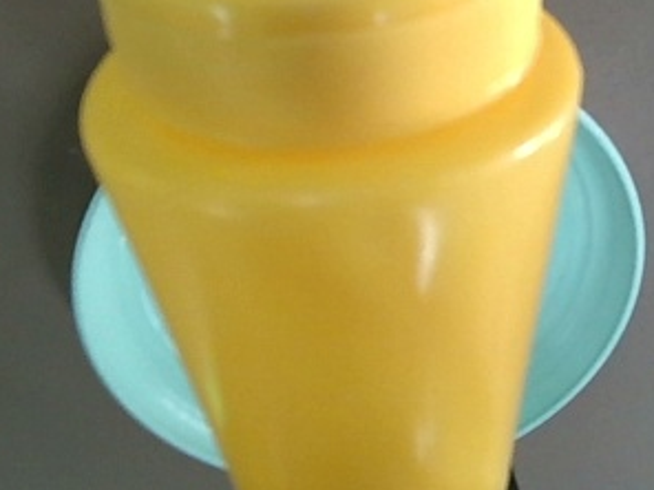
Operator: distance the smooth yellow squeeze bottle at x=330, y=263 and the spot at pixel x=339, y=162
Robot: 8 mm.
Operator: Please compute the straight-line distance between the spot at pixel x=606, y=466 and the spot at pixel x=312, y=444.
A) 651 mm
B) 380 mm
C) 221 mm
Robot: B) 380 mm
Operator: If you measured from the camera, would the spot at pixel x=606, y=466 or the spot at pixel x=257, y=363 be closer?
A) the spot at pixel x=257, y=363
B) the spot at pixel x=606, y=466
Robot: A) the spot at pixel x=257, y=363
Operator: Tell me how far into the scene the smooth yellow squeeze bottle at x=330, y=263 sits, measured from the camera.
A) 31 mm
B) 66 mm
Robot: B) 66 mm
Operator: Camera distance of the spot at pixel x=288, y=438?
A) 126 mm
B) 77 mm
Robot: B) 77 mm
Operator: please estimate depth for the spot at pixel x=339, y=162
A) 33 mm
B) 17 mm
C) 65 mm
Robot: C) 65 mm
